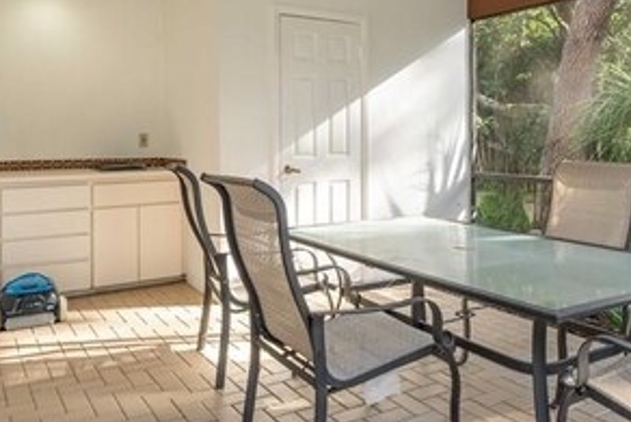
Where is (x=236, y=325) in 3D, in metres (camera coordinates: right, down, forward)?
(-0.46, 0.67, 4.02)

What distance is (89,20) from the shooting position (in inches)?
196

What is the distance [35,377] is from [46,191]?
1572 mm

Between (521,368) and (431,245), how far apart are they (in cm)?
86

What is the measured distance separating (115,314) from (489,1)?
363 centimetres

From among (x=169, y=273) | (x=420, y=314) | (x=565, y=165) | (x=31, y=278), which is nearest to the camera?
(x=420, y=314)

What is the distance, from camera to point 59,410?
2.96 meters

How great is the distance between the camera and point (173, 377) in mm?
3272

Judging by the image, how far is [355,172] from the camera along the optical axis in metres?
4.80

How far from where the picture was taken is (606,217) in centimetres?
293

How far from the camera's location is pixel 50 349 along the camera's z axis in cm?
371

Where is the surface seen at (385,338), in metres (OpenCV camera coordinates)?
(0.26, 0.45, 2.39)

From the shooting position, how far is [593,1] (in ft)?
14.7

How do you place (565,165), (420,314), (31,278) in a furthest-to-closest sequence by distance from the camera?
(31,278) → (565,165) → (420,314)

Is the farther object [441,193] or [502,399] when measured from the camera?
[441,193]

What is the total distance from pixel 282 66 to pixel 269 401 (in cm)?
229

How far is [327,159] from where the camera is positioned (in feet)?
15.3

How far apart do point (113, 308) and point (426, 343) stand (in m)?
2.74

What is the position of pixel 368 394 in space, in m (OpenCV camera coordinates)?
(0.25, 0.79, 2.92)

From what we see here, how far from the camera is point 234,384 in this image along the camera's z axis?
3168 mm

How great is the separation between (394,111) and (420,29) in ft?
2.35

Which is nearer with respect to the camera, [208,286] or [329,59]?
[208,286]

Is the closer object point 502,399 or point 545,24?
point 502,399
